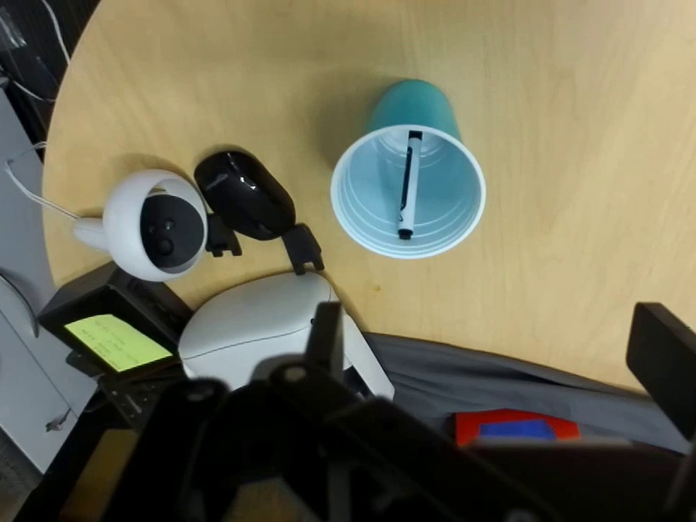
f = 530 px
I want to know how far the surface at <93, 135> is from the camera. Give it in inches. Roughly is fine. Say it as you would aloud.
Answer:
eighteen inches
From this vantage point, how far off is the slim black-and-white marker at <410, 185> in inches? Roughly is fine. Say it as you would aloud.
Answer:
fifteen inches
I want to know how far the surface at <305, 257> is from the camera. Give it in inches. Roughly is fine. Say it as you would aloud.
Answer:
twenty inches
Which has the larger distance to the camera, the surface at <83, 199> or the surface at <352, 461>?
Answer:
the surface at <83, 199>
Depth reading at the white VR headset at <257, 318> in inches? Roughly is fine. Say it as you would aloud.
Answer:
nineteen inches
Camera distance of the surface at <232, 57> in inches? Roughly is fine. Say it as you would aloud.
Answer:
sixteen inches
